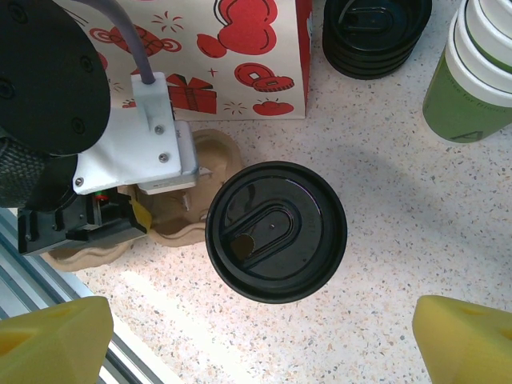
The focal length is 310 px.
What's the lateral misalignment of the round black lid at (276, 222) relative to the jaws? Answer in a sentence.

It's 1.0cm right.

How deep is the round black lid at (276, 222) relative to the fingertips, in the gripper's pointing direction? Answer in a sentence.

That'd be 9.3cm.

